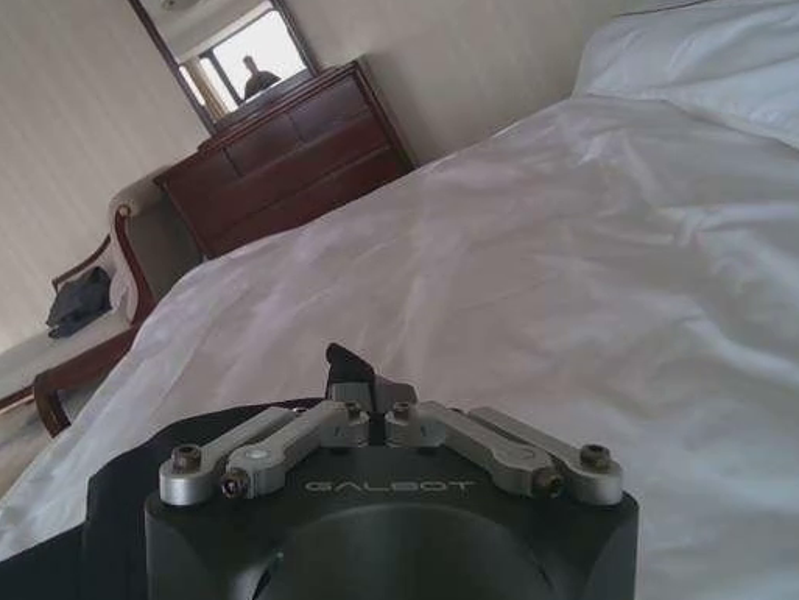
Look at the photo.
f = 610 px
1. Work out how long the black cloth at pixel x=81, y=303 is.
close to 0.39 m
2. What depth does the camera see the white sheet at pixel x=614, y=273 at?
That's 0.57 m.
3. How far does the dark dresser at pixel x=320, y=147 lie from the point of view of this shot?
That's 2.86 m.
